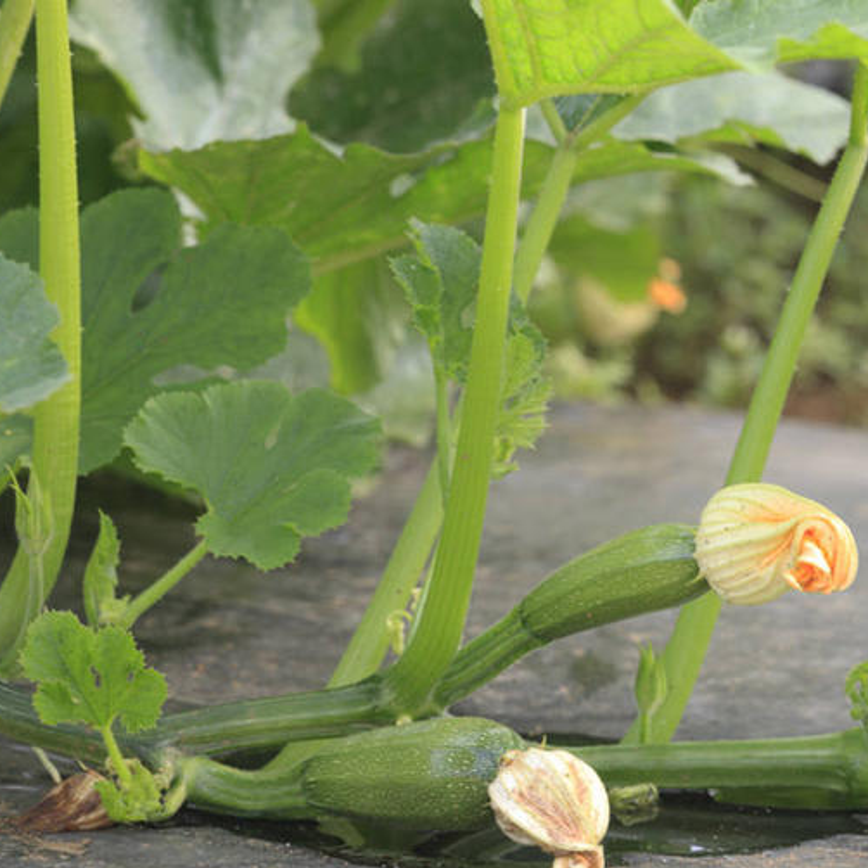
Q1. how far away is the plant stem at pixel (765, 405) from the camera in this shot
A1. 93.9 centimetres

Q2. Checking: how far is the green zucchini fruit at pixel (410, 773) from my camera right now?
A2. 84.5 centimetres

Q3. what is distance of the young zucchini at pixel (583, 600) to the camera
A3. 86.3 centimetres

